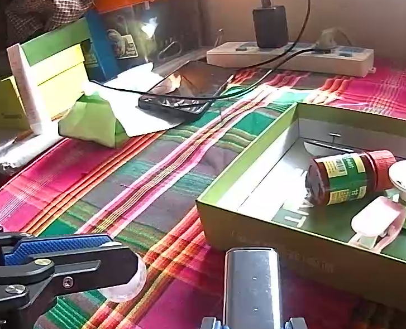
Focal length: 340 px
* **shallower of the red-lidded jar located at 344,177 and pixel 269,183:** red-lidded jar located at 344,177
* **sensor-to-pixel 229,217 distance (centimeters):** 18
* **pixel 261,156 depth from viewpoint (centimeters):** 25
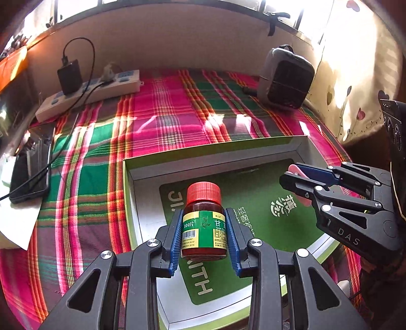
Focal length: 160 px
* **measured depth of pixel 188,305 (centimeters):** 9
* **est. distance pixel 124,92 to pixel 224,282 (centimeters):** 33
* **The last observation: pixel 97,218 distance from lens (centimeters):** 12
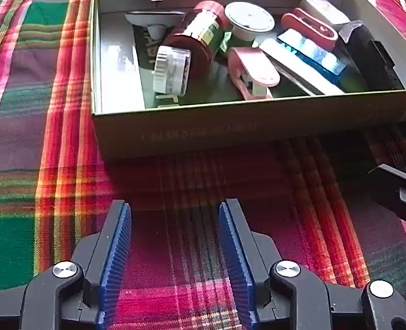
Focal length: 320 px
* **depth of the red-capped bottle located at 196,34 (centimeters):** 17
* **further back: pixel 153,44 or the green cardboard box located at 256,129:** pixel 153,44
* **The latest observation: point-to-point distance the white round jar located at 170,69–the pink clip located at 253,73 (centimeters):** 5
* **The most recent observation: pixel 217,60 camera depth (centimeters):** 21
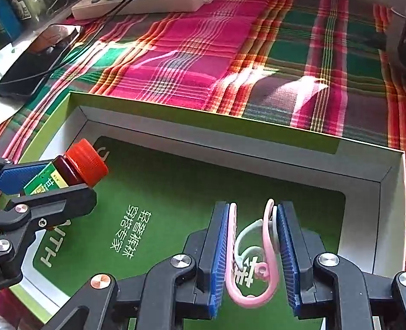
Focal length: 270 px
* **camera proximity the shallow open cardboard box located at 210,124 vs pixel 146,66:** shallow open cardboard box located at 210,124
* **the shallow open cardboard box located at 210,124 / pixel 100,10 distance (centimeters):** 34
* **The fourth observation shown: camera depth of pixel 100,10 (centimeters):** 35
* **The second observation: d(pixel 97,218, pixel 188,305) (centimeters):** 11
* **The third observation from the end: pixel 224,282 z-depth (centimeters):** 11
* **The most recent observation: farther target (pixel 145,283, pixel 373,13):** pixel 373,13
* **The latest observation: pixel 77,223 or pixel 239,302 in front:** pixel 239,302
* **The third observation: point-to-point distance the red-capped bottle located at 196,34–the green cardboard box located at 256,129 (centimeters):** 7
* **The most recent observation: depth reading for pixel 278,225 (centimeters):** 11
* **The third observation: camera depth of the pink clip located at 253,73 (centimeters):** 17
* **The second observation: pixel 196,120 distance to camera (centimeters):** 22
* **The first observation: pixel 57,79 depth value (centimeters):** 55
